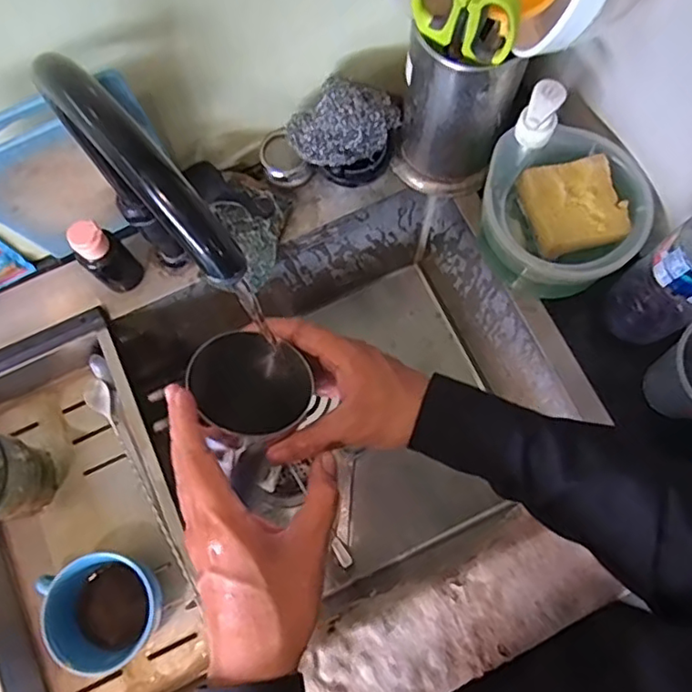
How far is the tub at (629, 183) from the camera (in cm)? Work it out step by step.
Opposite edges: (563, 124), (563, 298)
Physical size ≈ 15.8 cm
Size in the image = 298 - 124 = 174 px
Focal length ≈ 600 px
Distance = focal length · physical size / size in the image = 600 · 15.8 / 174 = 54.5 cm
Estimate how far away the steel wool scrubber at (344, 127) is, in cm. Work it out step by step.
Opposite edges: (287, 122), (401, 122)
Physical size ≈ 10.3 cm
Size in the image = 401 - 287 = 114 px
Distance = focal length · physical size / size in the image = 600 · 10.3 / 114 = 54.2 cm
